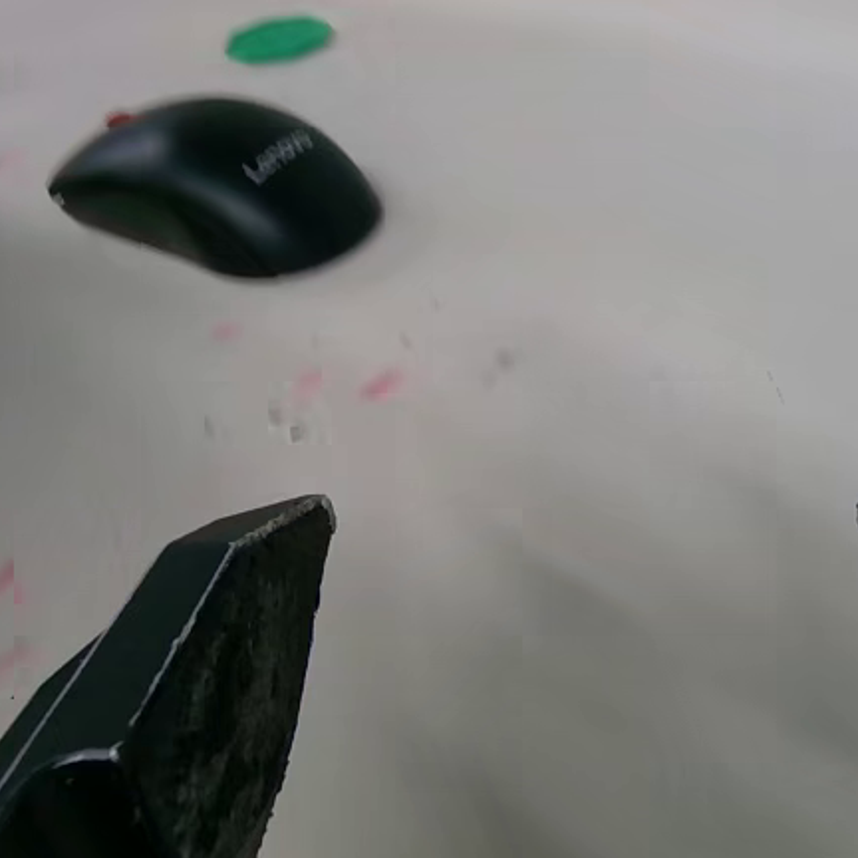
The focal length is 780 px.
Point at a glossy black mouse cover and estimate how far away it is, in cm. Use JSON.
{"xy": [233, 187], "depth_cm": 22.3}
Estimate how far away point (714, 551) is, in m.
0.15
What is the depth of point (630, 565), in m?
0.15
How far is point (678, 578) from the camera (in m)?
0.14
